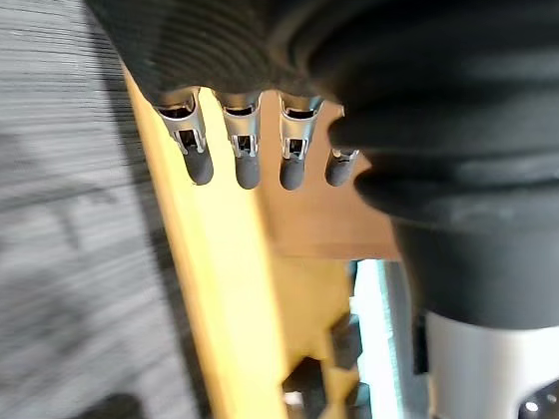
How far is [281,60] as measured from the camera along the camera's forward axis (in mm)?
71

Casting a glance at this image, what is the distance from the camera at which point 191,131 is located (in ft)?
0.449

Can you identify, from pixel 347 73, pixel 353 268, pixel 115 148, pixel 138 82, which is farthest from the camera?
pixel 353 268

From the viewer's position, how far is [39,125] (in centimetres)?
46.2

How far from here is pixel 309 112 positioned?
0.422 ft

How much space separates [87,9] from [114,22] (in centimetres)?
60.5

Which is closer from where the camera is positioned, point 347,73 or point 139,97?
point 347,73

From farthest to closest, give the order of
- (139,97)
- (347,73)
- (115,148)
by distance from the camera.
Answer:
(115,148)
(139,97)
(347,73)

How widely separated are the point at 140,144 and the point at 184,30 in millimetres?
558

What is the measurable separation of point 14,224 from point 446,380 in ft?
1.807

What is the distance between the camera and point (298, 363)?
1.826 feet

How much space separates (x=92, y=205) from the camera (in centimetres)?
50.2

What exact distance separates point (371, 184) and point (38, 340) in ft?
1.850

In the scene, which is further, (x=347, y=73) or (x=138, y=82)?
(x=138, y=82)

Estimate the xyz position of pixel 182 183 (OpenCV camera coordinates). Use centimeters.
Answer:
(-12.9, -3.5, 40.7)

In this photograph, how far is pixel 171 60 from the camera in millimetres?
79

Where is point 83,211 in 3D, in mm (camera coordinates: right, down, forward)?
(-317, 5, 492)

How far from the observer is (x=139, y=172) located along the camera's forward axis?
1.843 ft

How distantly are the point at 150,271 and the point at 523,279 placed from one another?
59.7 cm

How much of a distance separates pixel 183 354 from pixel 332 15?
678 millimetres

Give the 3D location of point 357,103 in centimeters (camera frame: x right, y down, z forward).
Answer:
(1.5, -2.1, 6.2)

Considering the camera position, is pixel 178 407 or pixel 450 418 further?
pixel 178 407

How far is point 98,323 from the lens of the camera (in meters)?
0.496
